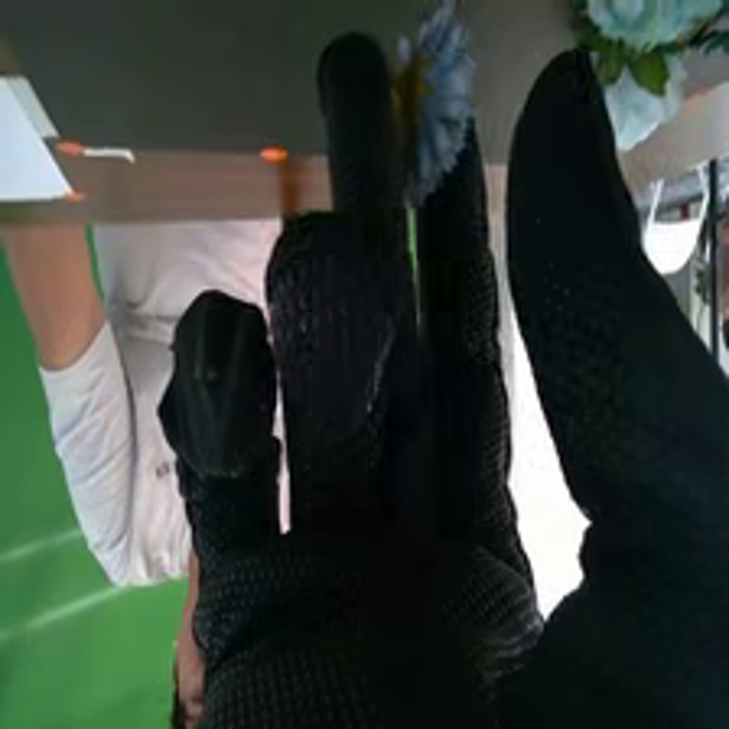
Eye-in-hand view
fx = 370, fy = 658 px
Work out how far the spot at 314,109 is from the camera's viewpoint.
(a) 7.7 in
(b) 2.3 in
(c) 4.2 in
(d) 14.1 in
a

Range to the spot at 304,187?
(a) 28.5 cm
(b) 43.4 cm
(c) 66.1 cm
a

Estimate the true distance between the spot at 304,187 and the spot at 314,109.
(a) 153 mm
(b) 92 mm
b

